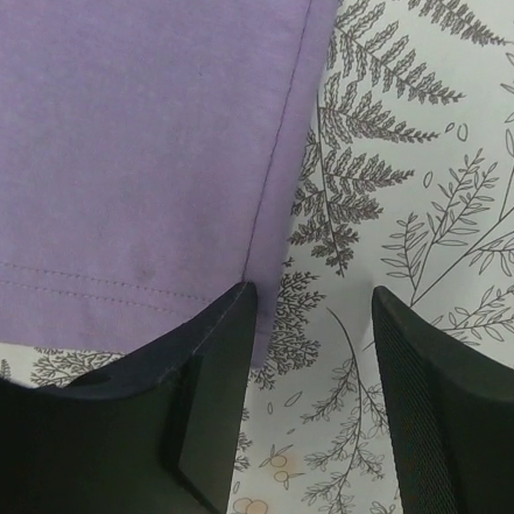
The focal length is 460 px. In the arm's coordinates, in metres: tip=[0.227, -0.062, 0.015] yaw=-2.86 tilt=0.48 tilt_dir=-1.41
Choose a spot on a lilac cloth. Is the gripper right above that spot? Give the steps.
Lilac cloth: pixel (133, 91)
Going straight down, the gripper lands at: (310, 288)
Error right in the image ≈ -0.048 m
Error up in the image ≈ 0.063 m
Image right, in the arm's axes = (cos(yaw), sin(yaw)) = (cos(-2.86), sin(-2.86)) = (-0.961, -0.278)
Image up, in the arm's axes = (-sin(yaw), cos(yaw)) = (0.278, -0.961)
Move = error right × image right + error up × image up = -0.048 × (-0.961, -0.278) + 0.063 × (0.278, -0.961) = (0.064, -0.047) m
New position = tip + move = (0.227, -0.062) + (0.064, -0.047) = (0.291, -0.109) m
Distance to move = √(0.064² + (-0.047)²) = 0.079 m
Lined up (within 0.02 m)? 0.079 ≥ 0.02, so no
